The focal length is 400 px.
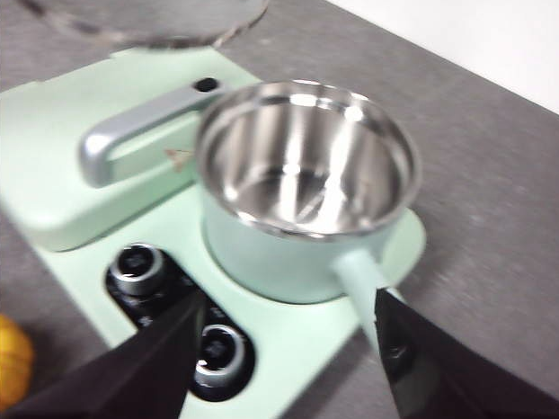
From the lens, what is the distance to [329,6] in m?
0.763

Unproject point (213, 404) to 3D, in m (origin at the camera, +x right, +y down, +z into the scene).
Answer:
(-0.041, 0.120, 0.253)

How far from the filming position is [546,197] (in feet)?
1.567

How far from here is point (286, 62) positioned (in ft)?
2.044

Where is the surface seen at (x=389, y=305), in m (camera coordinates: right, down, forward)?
(0.029, 0.026, 0.108)

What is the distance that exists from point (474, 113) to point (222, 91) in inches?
15.96

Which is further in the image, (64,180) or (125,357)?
(64,180)

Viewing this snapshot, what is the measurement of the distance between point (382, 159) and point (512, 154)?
32.1 centimetres

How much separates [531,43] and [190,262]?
57.2cm

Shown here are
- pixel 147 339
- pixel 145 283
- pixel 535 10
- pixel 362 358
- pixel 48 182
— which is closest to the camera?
pixel 147 339

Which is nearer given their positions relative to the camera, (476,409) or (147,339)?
(476,409)

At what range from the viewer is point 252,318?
0.953 ft

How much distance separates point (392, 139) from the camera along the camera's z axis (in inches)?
11.57

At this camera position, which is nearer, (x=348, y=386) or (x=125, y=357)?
(x=125, y=357)

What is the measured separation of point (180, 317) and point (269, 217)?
225 millimetres

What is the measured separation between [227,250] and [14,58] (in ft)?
1.600

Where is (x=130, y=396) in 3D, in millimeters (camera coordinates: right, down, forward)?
(-28, 35, 78)

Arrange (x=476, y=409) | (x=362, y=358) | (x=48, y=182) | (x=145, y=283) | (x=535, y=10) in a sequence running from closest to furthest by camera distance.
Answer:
(x=476, y=409)
(x=145, y=283)
(x=48, y=182)
(x=362, y=358)
(x=535, y=10)

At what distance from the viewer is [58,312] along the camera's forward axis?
33.9 cm

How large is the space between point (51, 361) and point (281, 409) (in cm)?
18.5

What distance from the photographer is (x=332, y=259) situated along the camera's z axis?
0.252m

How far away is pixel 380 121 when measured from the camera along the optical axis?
302 millimetres

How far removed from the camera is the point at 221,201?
0.247 metres
